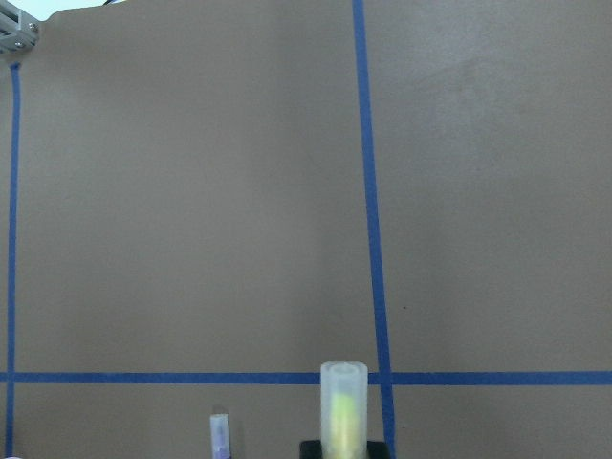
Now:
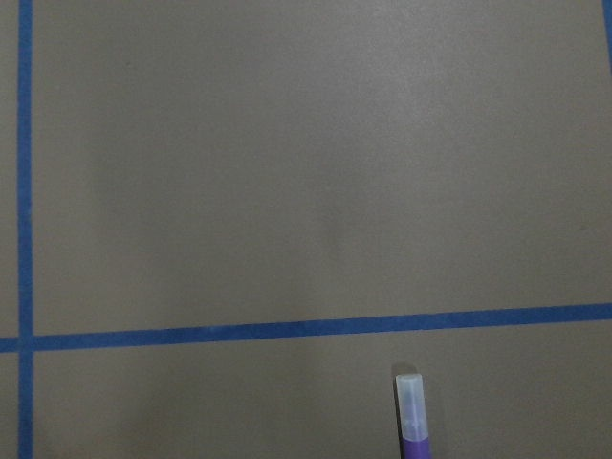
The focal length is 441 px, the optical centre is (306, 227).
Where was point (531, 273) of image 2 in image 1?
[305, 347]
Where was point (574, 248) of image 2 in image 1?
[335, 330]
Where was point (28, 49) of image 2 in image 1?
[17, 190]
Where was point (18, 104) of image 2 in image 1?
[11, 226]
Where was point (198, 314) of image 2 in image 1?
[101, 364]
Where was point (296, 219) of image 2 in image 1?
[160, 303]
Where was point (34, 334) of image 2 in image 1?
[15, 371]
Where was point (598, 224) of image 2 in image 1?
[353, 312]
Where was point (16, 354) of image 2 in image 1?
[6, 383]
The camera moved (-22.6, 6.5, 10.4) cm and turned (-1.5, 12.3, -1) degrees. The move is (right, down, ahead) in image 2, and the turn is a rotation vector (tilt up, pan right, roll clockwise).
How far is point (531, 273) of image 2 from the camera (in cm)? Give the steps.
In image 1: (305, 347)
Lens distortion: small
With the camera's turn undone = (305, 347) rotated by (1.5, -12.3, 1) degrees = (207, 337)
Shift in x = 207 - 531 = -324 px
Pixels from centre = 207 - 306 = -99 px
Depth = (focal length * move right - pixels from centre * move ahead) / shift = (441 * (-22.6) - (-99) * 10.4) / (-324) = (-9966.6 - (-1029.6)) / (-324) = -8937 / (-324) = 27.6 cm
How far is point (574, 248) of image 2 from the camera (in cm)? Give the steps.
In image 1: (335, 330)
Lens distortion: small
With the camera's turn undone = (335, 330) rotated by (1.5, -12.3, 1) degrees = (238, 318)
Shift in x = 238 - 574 = -336 px
Pixels from centre = 238 - 306 = -68 px
Depth = (focal length * move right - pixels from centre * move ahead) / shift = (441 * (-22.6) - (-68) * 10.4) / (-336) = (-9966.6 - (-707.2)) / (-336) = -9259.4 / (-336) = 27.6 cm
